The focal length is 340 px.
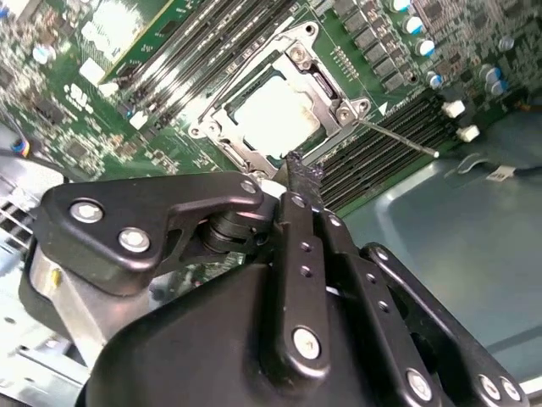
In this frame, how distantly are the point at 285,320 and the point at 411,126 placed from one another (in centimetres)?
18.7

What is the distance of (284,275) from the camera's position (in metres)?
0.077

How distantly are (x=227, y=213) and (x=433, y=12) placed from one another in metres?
0.167

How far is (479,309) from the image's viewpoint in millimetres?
147

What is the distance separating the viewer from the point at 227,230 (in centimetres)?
10.8

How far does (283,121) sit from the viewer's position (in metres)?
0.209

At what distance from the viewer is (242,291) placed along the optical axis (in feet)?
0.253

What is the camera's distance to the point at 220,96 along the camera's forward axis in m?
0.206

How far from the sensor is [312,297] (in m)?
0.075

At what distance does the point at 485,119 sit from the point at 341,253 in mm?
175

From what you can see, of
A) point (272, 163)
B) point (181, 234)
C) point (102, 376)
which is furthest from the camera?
point (272, 163)

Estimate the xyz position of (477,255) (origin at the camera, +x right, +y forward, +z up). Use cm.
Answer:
(10.3, 16.5, -2.7)

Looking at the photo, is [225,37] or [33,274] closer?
[33,274]

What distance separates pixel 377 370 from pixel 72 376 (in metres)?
0.253

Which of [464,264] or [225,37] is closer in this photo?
[464,264]

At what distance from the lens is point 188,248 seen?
104mm

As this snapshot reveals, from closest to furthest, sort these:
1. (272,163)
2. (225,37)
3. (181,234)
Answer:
(181,234), (225,37), (272,163)

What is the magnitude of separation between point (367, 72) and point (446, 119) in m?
0.058

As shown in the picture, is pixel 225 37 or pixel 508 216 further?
pixel 225 37

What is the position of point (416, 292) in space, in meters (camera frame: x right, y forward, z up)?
(0.045, 0.104, -0.028)

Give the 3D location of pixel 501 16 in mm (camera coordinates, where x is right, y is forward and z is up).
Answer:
(127, 182, 101)

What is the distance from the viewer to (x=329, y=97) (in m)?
0.204

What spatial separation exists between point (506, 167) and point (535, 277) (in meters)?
0.072
